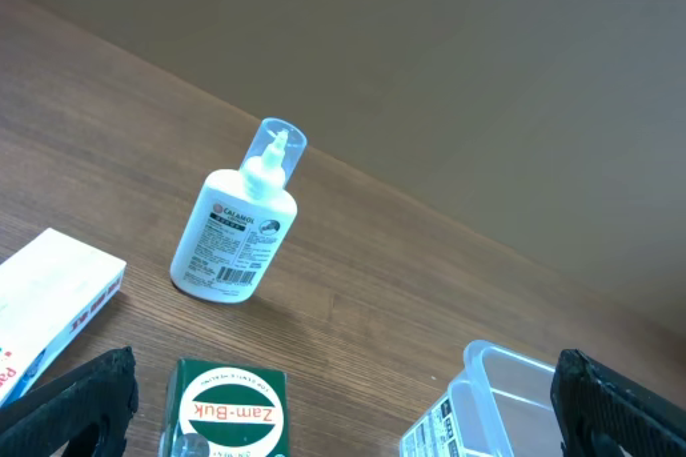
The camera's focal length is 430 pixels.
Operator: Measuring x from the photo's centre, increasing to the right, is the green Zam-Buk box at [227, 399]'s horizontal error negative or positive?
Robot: negative
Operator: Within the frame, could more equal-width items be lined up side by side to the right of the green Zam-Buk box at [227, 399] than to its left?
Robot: yes
